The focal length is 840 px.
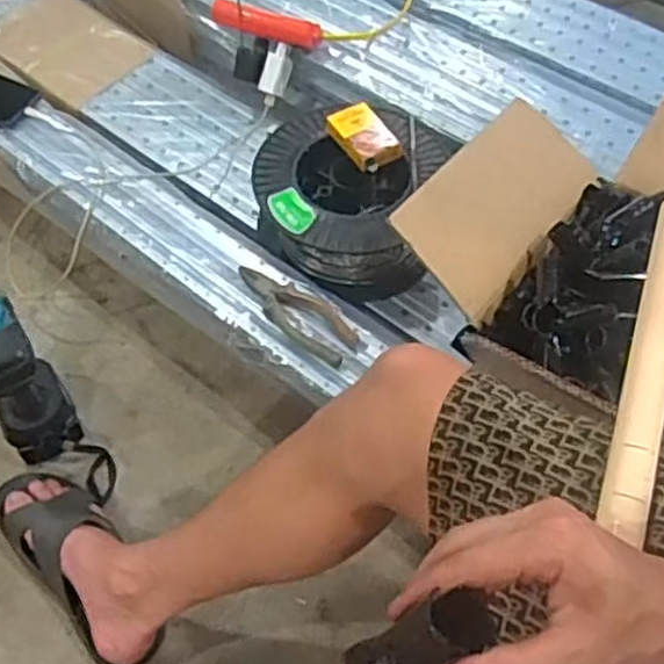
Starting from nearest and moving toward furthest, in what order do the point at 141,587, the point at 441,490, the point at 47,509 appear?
1. the point at 441,490
2. the point at 141,587
3. the point at 47,509

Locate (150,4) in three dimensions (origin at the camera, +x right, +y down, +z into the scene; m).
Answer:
(-0.288, -0.520, 1.291)

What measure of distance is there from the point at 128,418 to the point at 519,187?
53.7 centimetres

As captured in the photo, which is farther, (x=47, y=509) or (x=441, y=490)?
(x=47, y=509)

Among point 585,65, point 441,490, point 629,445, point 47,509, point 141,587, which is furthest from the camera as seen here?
point 585,65

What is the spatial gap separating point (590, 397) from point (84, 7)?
1.021m

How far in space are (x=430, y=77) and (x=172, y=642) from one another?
0.775 m

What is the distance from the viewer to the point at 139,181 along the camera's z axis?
3.368 ft

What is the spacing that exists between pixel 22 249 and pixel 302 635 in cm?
65.4

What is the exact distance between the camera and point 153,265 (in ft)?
3.219

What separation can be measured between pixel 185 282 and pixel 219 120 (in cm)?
33.4

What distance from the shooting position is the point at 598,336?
79.4 centimetres

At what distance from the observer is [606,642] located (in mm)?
385

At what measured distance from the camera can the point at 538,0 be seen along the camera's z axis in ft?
4.328

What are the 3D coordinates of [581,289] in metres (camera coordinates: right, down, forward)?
(0.247, -0.042, 0.830)

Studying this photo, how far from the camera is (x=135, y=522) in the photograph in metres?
0.966

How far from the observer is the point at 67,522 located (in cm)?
89.1

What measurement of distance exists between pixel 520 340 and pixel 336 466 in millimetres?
323

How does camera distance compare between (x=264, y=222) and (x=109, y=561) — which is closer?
(x=109, y=561)

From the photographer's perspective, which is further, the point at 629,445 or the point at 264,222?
the point at 264,222

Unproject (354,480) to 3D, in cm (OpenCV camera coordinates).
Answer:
(1.7, 10.8, 62.2)

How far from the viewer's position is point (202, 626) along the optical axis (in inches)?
35.40

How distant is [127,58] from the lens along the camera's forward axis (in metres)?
1.255
